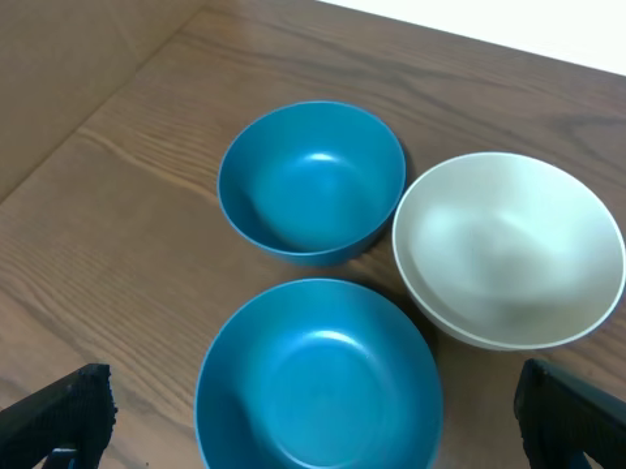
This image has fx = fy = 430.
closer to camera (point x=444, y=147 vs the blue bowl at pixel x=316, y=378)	the blue bowl at pixel x=316, y=378
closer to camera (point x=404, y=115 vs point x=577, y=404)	point x=577, y=404
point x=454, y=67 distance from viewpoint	51 cm
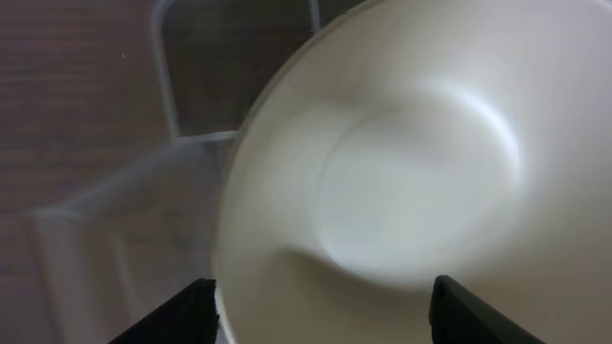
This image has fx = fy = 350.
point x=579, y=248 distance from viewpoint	15 cm
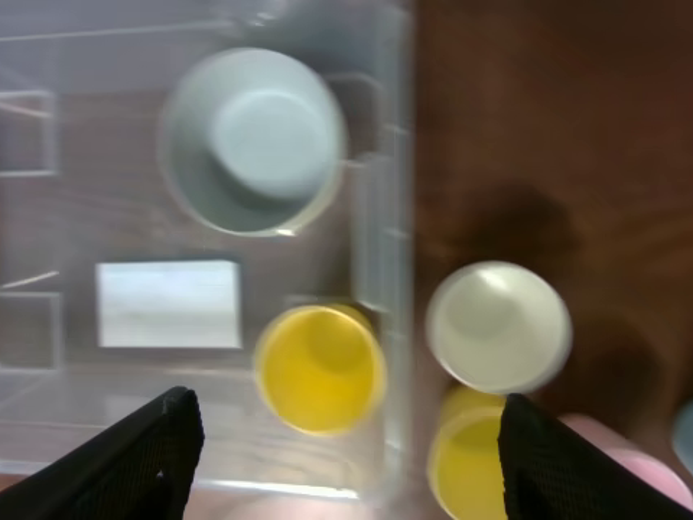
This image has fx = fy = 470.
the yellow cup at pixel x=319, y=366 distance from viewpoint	36 cm
